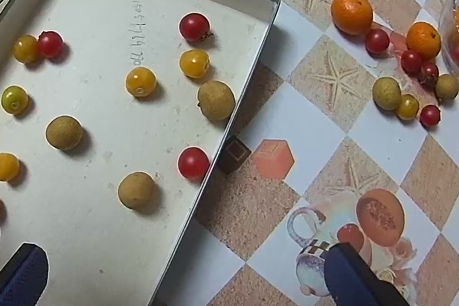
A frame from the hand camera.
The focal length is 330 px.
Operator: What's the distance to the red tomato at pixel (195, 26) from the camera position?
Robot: 23.7 centimetres
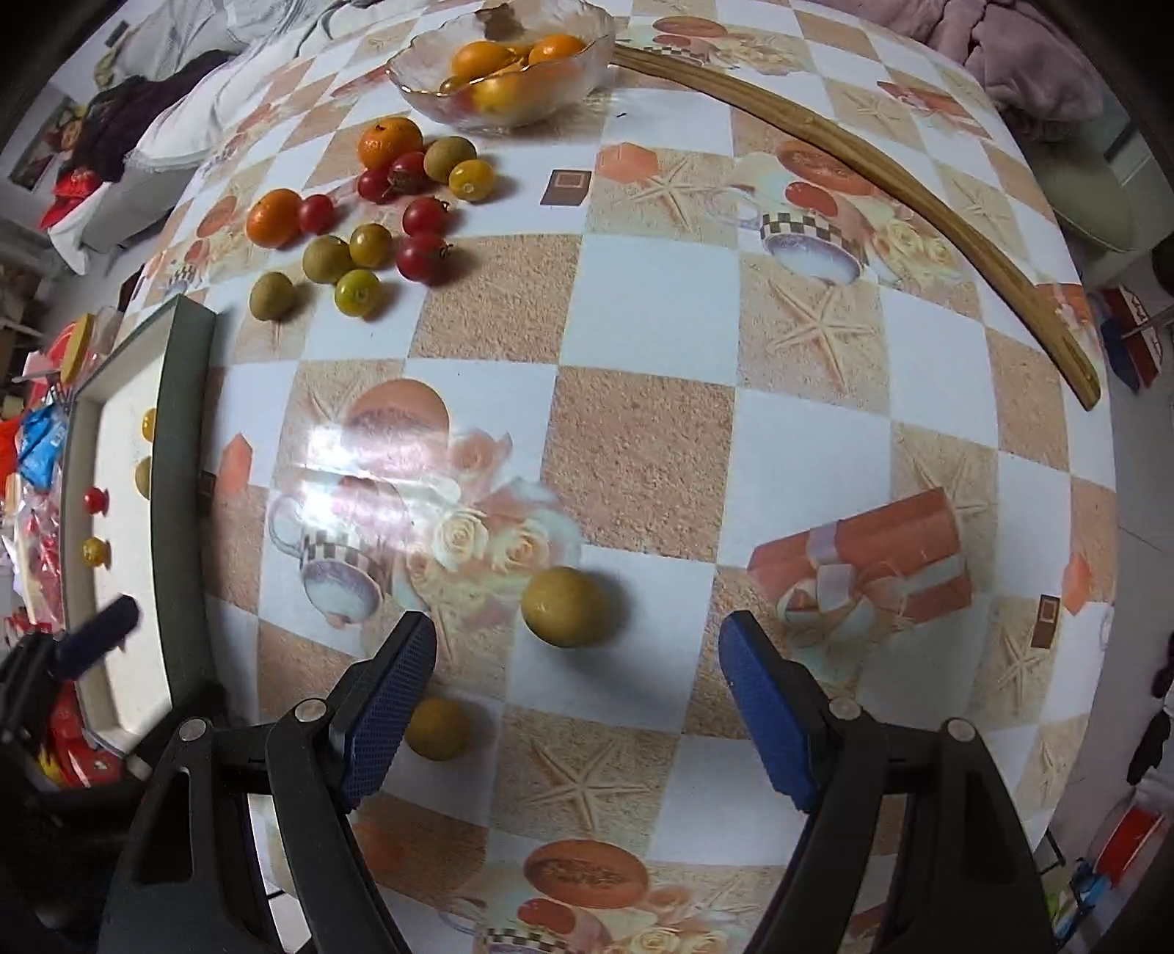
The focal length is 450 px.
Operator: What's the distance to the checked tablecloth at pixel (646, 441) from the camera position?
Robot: 15.7 centimetres
